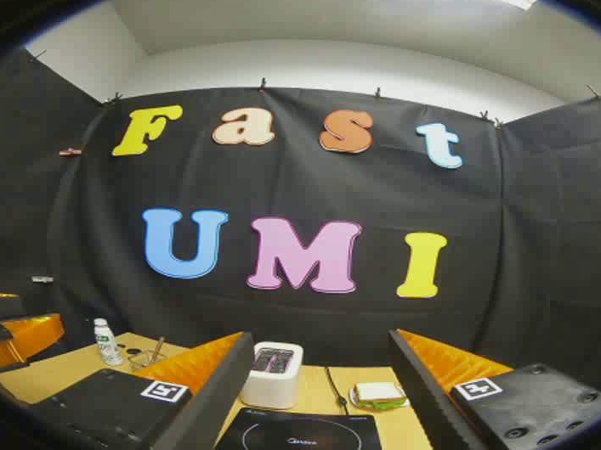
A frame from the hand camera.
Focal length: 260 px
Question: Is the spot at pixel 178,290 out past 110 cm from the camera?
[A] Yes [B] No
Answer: [B] No

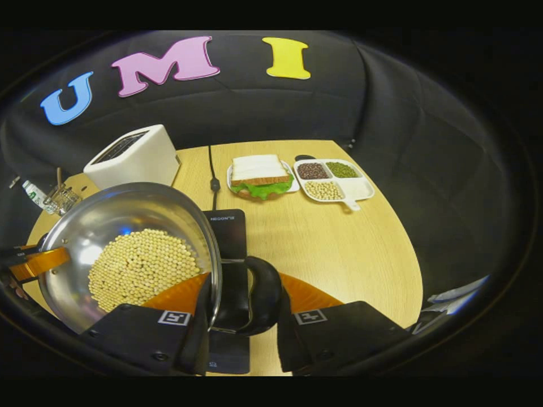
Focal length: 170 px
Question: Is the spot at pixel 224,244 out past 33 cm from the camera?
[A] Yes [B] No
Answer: [B] No

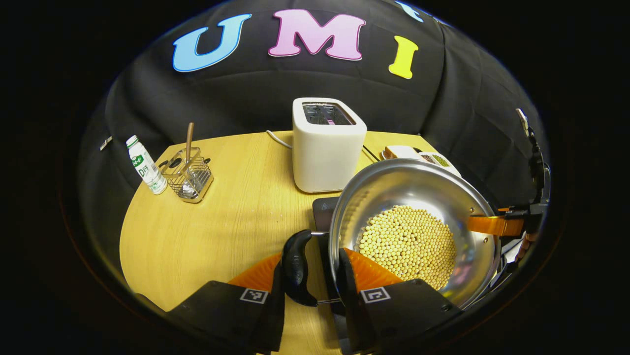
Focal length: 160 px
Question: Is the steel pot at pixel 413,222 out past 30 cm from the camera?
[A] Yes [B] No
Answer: [B] No

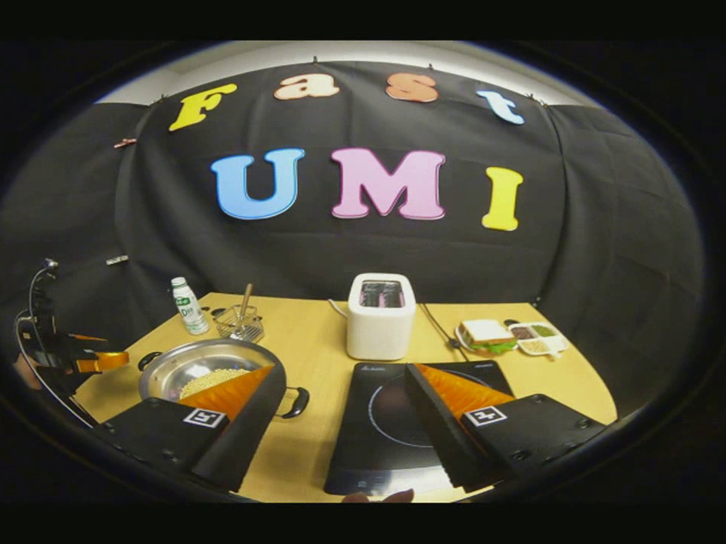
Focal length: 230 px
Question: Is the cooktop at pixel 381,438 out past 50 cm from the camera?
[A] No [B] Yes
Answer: [A] No

